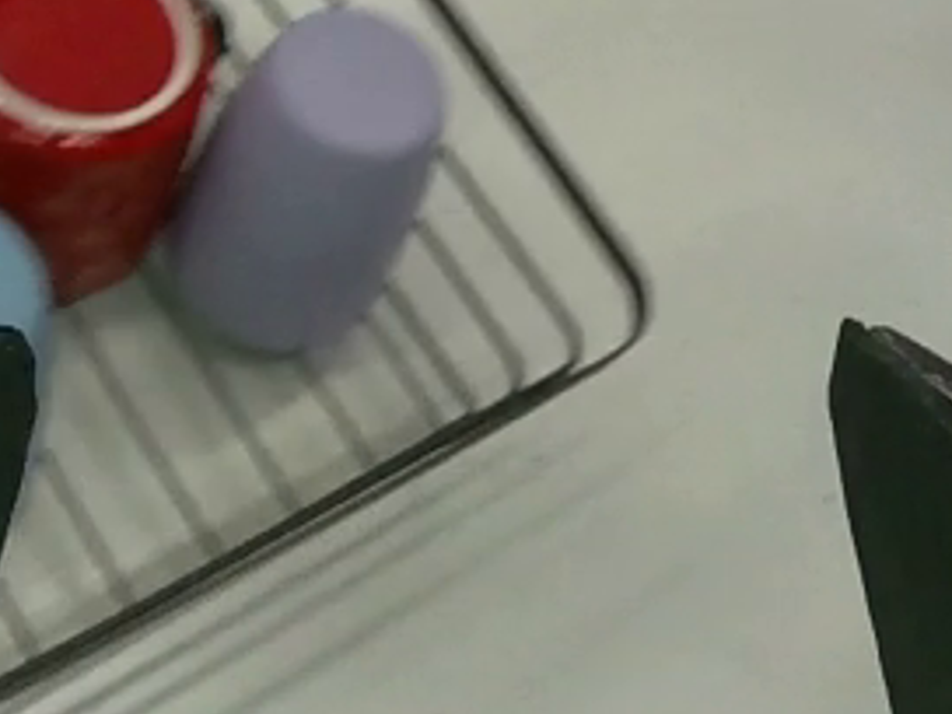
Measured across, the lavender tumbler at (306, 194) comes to 64 millimetres.
